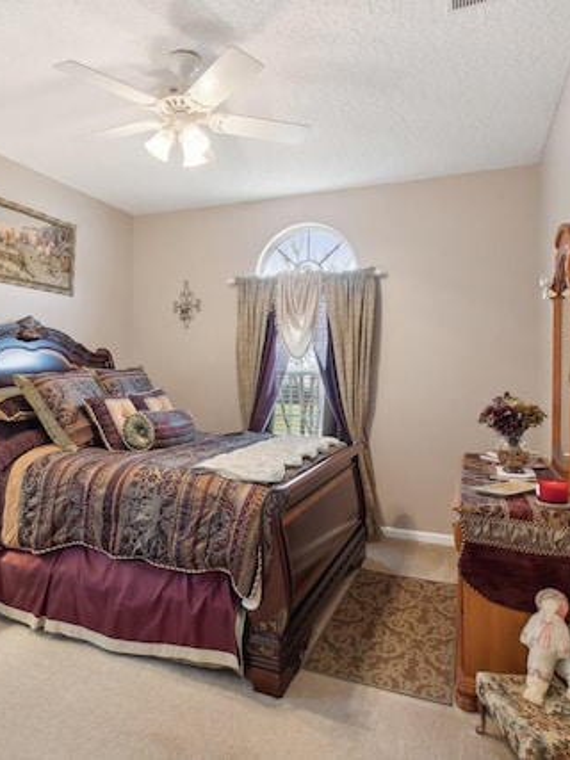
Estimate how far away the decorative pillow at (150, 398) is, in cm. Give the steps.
Edges: (131, 402), (170, 399)
Physical size ≈ 29.0 cm
Size in pixels = √((170 - 131)² + (402 - 399)²) = 39 px
Focal length ≈ 500 px
Distance = focal length · physical size / size in pixels = 500 · 29.0 / 39 = 371.8 cm
